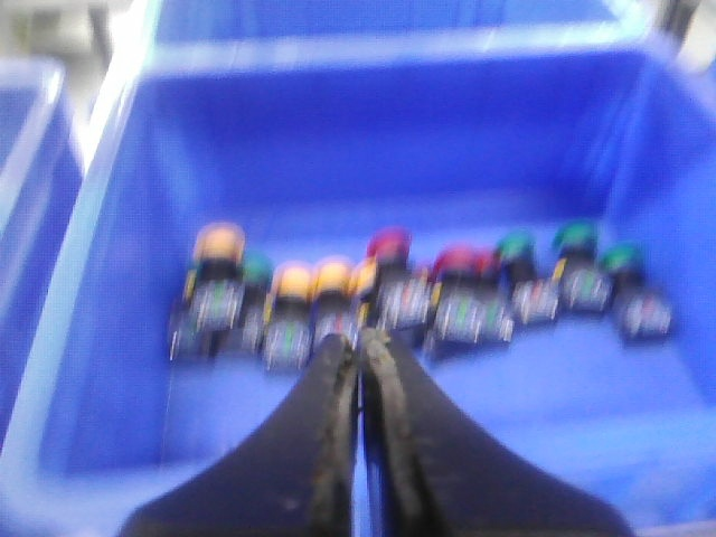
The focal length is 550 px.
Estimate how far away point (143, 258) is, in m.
0.390
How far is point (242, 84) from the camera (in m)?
0.435
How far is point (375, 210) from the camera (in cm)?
54.4
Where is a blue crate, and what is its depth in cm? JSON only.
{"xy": [187, 21], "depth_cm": 58.4}
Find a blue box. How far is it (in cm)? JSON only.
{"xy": [468, 137], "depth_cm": 49.6}
